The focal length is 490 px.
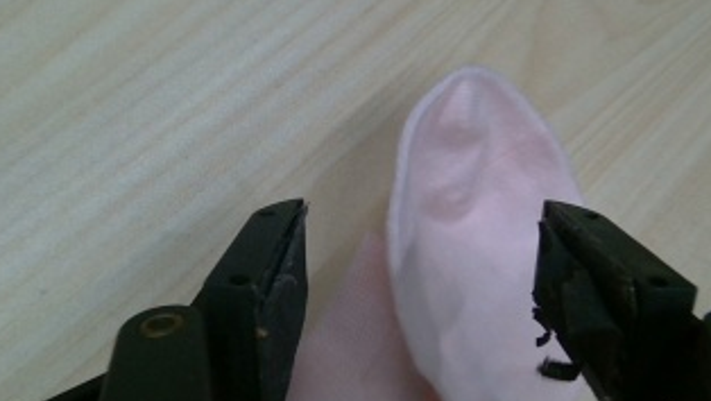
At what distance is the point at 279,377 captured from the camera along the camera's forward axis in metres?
0.082

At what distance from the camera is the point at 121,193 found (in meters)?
0.139

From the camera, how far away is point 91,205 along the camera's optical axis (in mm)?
137

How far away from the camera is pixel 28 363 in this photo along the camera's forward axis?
126mm

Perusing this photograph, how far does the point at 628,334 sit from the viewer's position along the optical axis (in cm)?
6.9

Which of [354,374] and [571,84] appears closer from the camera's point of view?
[354,374]

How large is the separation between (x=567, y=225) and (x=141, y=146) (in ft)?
0.379

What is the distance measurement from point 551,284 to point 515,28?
0.373 feet

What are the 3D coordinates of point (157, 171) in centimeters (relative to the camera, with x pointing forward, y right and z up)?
(14.2, -5.6, 0.8)

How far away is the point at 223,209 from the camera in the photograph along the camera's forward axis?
143 millimetres

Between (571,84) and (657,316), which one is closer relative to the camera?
(657,316)

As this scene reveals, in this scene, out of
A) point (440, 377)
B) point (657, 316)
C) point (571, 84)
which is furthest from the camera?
point (571, 84)

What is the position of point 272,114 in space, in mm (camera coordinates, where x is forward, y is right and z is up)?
(152, -25, 26)

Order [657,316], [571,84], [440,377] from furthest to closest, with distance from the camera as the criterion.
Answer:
[571,84], [440,377], [657,316]

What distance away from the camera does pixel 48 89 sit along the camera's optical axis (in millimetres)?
143

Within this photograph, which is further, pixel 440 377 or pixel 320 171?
pixel 320 171

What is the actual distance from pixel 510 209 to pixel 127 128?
0.113 metres

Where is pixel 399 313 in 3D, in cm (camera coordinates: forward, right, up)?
(13.7, 1.3, -3.2)

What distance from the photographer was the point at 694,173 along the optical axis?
0.174 m

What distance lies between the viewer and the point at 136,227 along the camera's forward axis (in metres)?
0.138

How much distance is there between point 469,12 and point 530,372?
12.2 cm

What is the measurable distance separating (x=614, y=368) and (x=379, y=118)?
105mm
